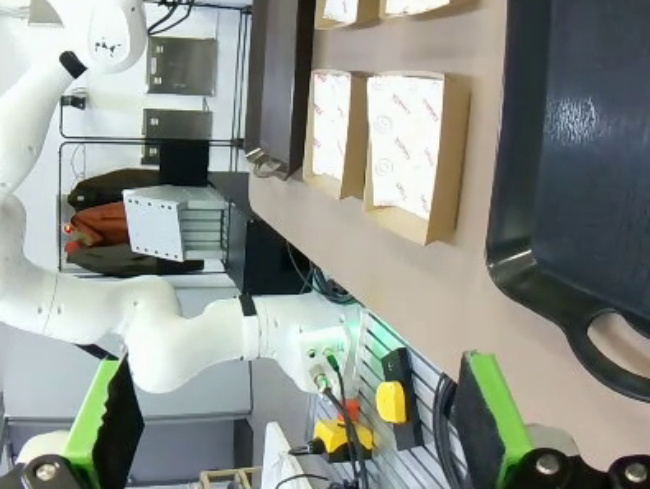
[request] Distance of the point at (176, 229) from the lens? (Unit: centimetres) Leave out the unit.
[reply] 207.5
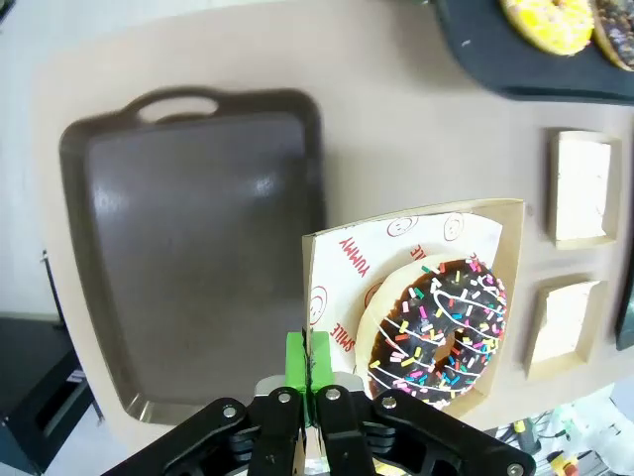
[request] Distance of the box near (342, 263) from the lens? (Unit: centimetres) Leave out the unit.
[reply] 15.4
